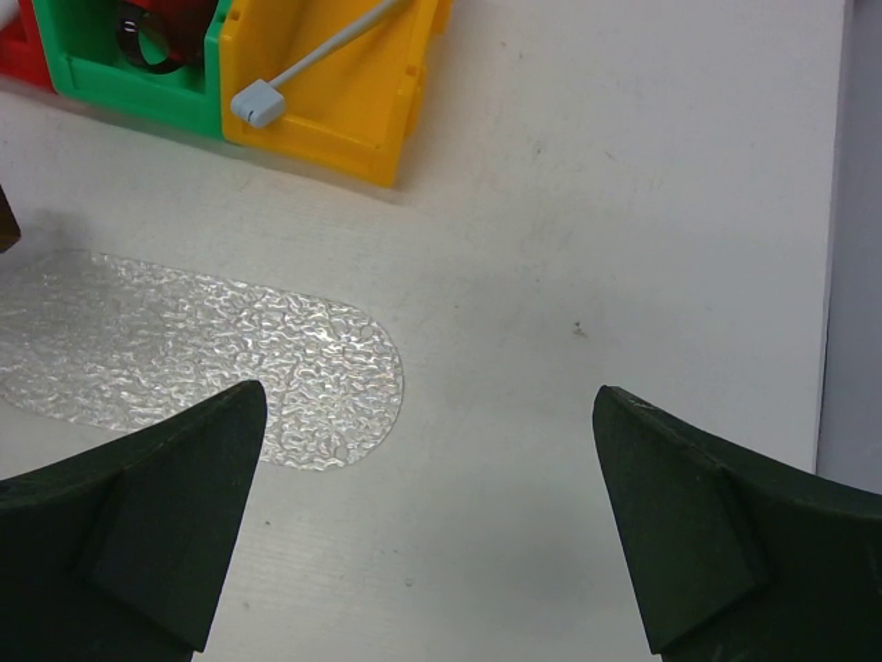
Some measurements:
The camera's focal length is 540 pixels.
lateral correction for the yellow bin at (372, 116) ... Left: 46 millimetres
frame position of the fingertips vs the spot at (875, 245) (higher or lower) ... Lower
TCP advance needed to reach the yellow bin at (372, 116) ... 302 millimetres
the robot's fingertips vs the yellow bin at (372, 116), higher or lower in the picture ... Lower
